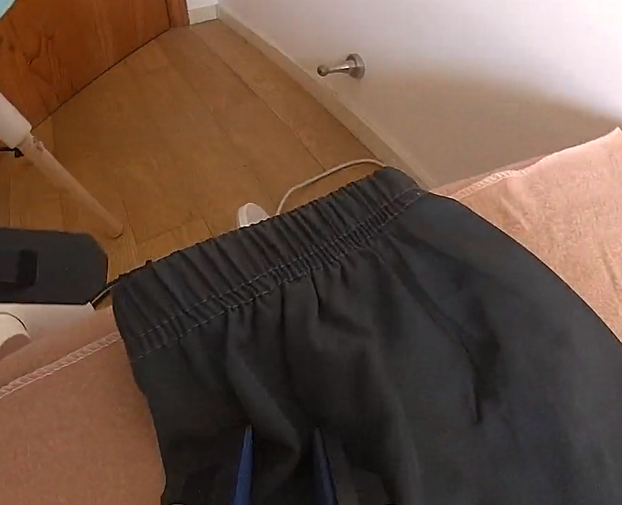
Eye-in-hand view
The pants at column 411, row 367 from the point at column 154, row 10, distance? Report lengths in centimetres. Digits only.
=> 130.0
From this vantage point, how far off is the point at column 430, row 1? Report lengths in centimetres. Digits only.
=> 49.4
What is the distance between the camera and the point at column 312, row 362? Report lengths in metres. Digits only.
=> 0.103
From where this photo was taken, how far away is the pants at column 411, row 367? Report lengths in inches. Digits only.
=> 4.1
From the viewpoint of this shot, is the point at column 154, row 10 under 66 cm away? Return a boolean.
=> false
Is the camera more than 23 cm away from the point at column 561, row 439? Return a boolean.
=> false
